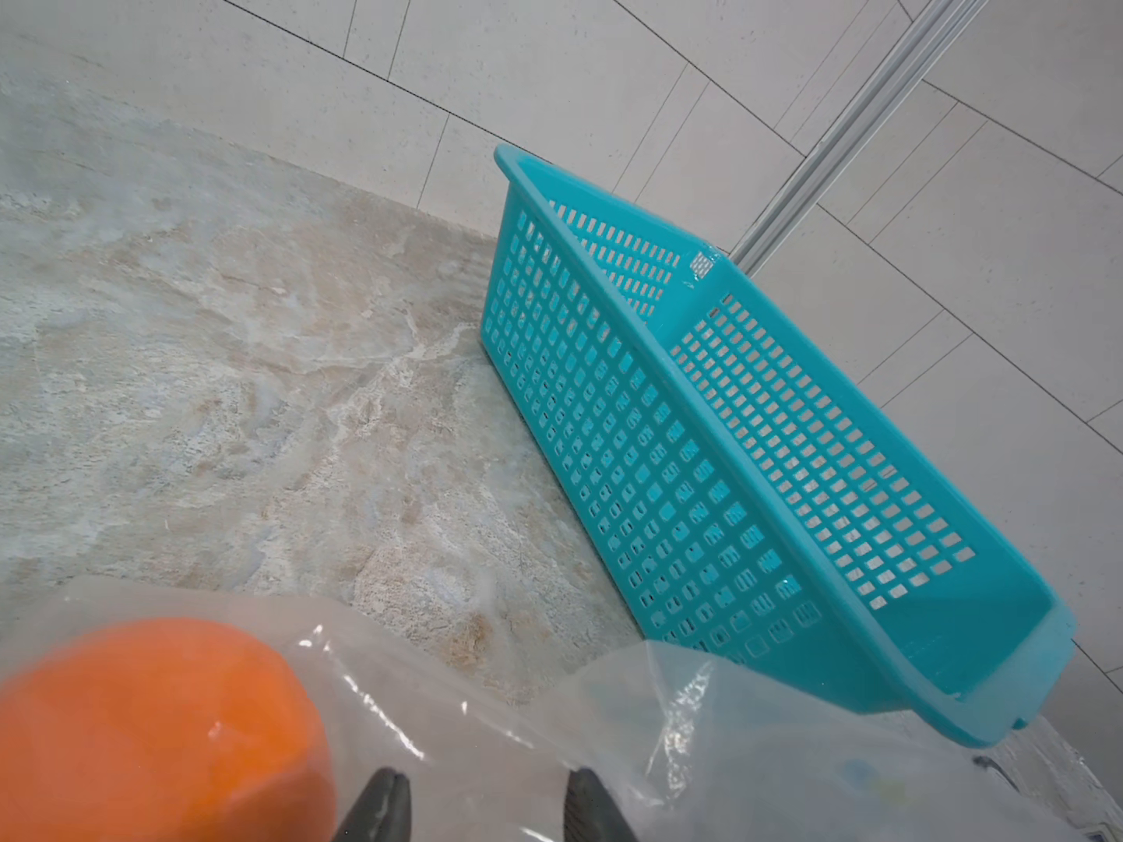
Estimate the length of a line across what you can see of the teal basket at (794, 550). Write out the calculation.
Actual size ≈ 30.4 cm
Edges: (496, 255), (985, 745)
Apparent size = √((985 − 496)² + (745 − 255)²) = 692 px
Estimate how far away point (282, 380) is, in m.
0.260
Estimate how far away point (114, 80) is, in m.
0.355
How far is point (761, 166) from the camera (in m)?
0.618
